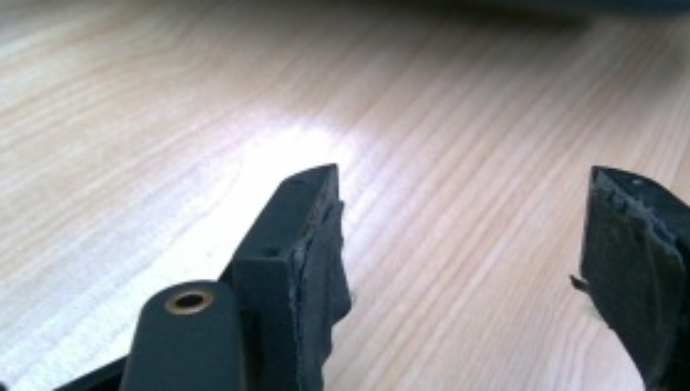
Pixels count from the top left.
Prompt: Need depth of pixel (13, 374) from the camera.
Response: The camera is separated from pixel (13, 374) by 13.6 cm.

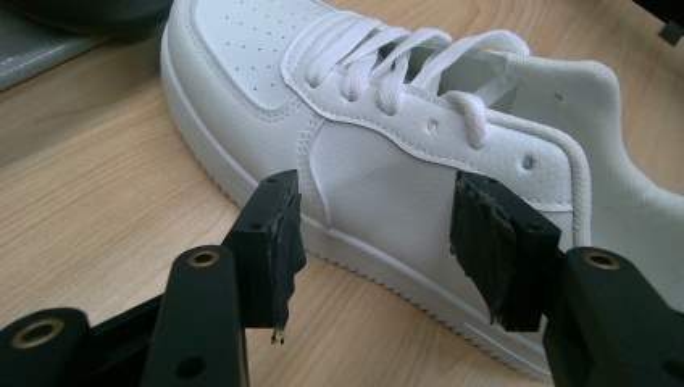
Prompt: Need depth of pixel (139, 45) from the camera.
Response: The camera is separated from pixel (139, 45) by 20.3 cm.

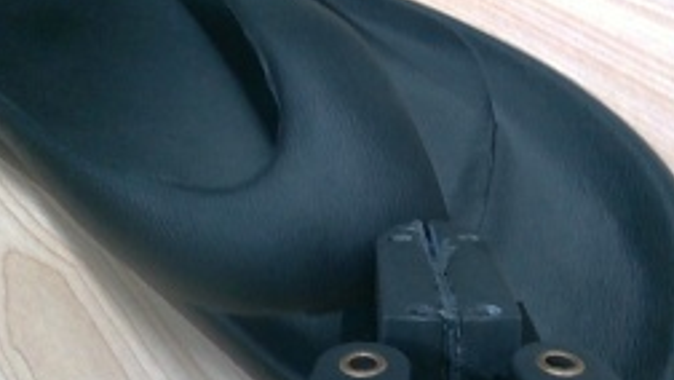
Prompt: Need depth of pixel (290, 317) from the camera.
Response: The camera is separated from pixel (290, 317) by 12.6 cm.

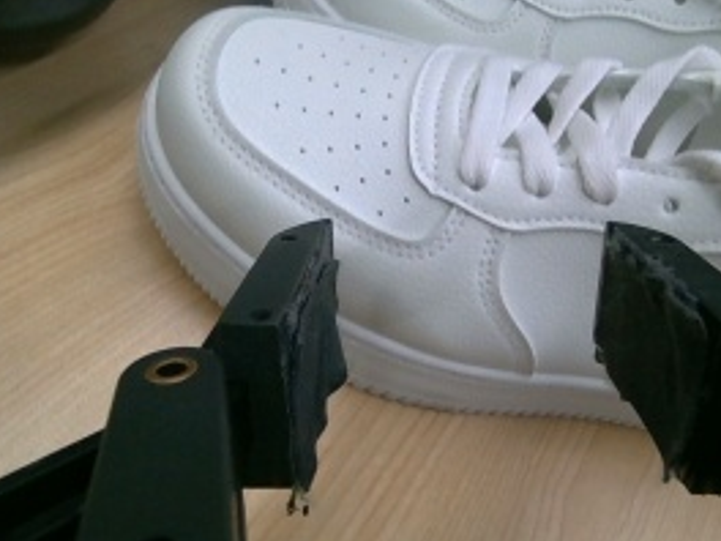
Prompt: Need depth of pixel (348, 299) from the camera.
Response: The camera is separated from pixel (348, 299) by 15.4 cm.

